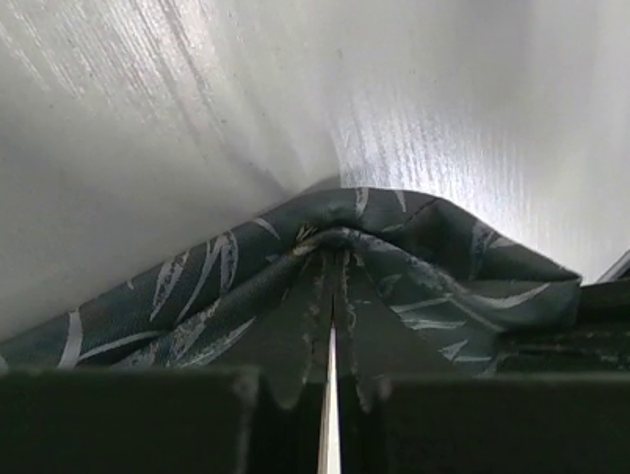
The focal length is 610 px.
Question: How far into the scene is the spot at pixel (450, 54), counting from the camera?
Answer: about 146 millimetres

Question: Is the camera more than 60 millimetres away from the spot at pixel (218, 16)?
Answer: yes

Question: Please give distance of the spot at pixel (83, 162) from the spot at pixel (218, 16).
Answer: about 35 millimetres

